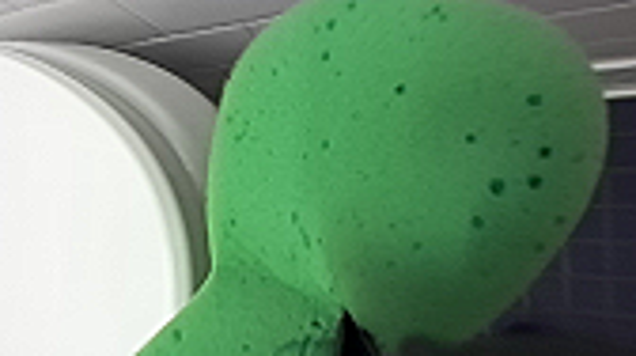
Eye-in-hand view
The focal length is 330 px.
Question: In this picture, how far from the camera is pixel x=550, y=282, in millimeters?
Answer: The camera is 492mm from pixel x=550, y=282.

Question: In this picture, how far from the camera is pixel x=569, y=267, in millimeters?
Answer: The camera is 487mm from pixel x=569, y=267.

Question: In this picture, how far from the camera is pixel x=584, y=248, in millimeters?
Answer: The camera is 479mm from pixel x=584, y=248.

